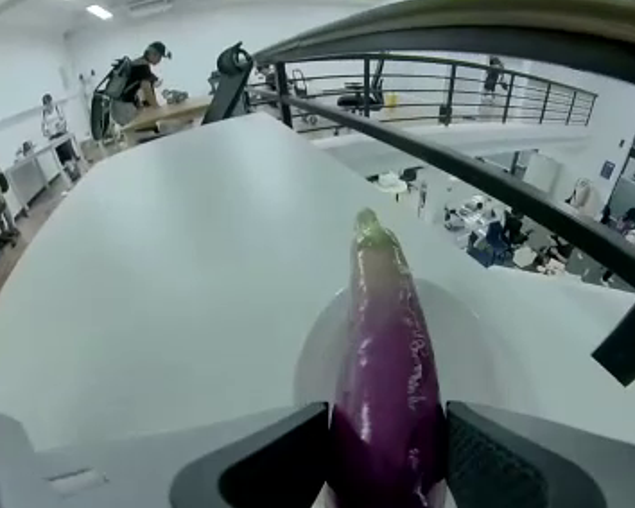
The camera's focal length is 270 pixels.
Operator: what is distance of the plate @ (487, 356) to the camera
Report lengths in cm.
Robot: 16.0 cm
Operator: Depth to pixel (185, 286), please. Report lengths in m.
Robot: 0.288 m
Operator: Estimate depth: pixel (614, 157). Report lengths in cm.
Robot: 407.5 cm
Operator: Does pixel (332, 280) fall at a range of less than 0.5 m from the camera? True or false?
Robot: true
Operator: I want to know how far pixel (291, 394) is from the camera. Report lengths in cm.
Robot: 17.2 cm
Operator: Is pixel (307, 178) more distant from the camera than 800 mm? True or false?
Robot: false
